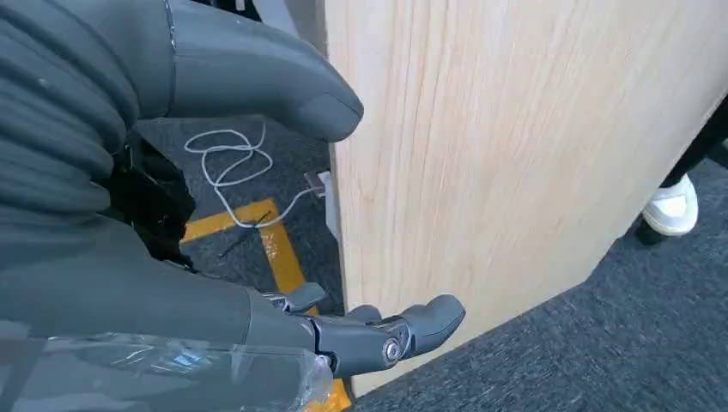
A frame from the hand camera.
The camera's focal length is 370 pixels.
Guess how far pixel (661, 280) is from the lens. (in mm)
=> About 887 mm.
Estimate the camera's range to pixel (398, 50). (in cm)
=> The depth is 25.3 cm.
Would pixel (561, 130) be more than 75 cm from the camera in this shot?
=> No.
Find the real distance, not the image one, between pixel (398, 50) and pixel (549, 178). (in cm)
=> roughly 29.8 cm
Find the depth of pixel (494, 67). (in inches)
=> Its depth is about 11.8 in.
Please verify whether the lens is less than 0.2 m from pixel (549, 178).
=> No.
